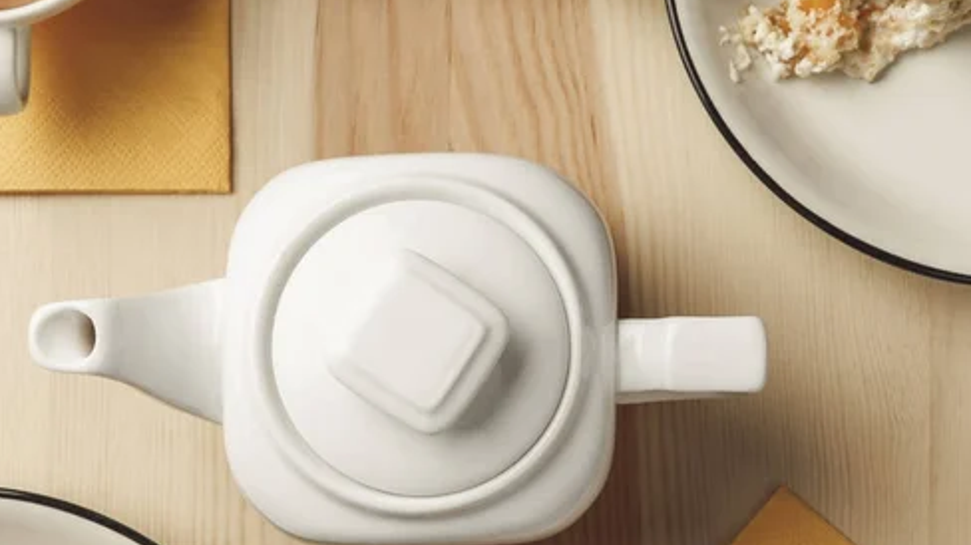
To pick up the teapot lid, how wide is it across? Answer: 8.0 cm.
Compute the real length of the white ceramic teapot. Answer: 19.2 cm.
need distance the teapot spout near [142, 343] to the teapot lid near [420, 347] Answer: 8.3 cm.
